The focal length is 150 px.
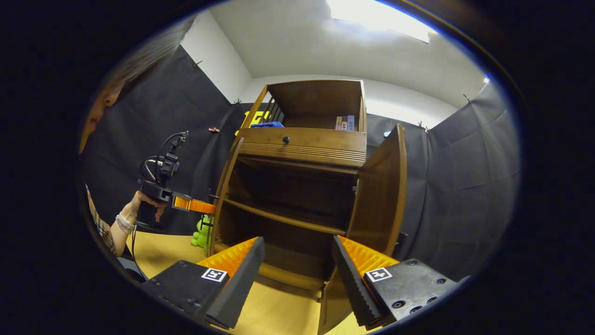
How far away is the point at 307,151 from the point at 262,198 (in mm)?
540

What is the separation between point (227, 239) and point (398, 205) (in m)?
0.781

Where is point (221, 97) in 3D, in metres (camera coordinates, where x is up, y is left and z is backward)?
(0.890, 0.823, -1.257)

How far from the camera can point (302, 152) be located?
0.531m

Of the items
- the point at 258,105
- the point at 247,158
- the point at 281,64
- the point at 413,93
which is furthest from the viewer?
the point at 281,64

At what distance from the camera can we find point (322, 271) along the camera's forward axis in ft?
1.836

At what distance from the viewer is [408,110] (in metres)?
1.384

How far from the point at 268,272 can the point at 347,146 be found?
2.142ft

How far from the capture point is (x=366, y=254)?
0.099 metres

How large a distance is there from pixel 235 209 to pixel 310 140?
1.799 ft

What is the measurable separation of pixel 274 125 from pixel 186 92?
95.2cm

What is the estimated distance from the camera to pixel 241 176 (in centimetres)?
72.6

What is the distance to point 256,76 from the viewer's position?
7.221 feet

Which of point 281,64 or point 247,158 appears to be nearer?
point 247,158

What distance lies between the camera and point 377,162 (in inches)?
10.83

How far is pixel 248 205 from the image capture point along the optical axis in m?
0.678

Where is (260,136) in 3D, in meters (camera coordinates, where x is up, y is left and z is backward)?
(0.171, 0.168, -0.619)

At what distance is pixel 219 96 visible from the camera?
3.989ft

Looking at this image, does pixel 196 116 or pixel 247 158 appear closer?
pixel 247 158

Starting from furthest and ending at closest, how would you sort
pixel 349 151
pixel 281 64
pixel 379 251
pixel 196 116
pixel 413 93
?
1. pixel 281 64
2. pixel 413 93
3. pixel 196 116
4. pixel 349 151
5. pixel 379 251

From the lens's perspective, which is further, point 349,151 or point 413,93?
point 413,93

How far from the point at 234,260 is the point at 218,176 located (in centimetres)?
134.0

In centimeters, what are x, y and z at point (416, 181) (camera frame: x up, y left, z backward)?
(-8.7, -87.9, -86.6)
